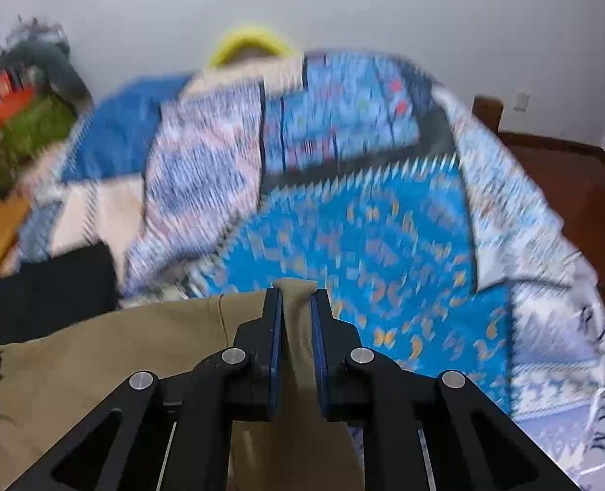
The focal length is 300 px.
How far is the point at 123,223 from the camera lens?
36.1cm

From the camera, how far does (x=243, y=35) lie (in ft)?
3.051

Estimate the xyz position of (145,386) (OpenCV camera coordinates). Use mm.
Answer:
(-40, 37, 63)

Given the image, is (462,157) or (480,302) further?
(462,157)

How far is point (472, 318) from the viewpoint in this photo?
0.200 meters

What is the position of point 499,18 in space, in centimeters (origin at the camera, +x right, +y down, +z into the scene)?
(82.7, -91.0, 73.7)

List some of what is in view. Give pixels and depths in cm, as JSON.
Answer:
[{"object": "blue patterned quilt", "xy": [373, 236], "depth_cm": 26.3}]

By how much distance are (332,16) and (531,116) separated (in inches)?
43.44

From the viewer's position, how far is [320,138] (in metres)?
0.336

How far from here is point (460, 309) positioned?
20.6cm

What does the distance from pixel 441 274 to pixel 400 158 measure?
0.424 feet

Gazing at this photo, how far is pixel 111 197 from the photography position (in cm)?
37.1

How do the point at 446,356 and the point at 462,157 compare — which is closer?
the point at 446,356

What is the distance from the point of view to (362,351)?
81mm

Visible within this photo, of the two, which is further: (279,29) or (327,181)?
(279,29)

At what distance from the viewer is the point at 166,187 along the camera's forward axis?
368mm

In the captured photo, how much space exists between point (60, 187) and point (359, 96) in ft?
1.611

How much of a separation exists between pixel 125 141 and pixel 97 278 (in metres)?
0.236
